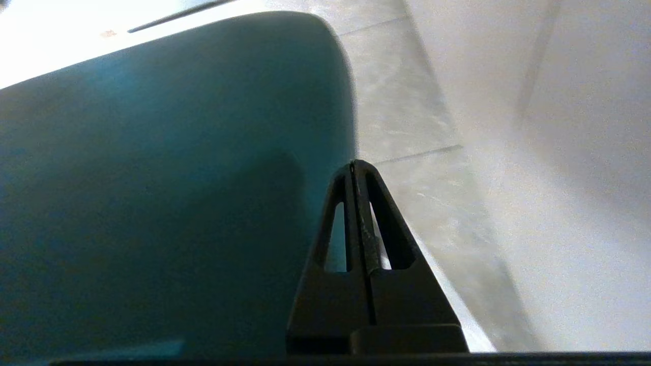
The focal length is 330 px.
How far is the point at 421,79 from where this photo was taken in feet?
3.40

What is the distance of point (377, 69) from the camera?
3.660 ft

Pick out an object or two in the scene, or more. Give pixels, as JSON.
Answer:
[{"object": "pale panel", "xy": [560, 127]}]
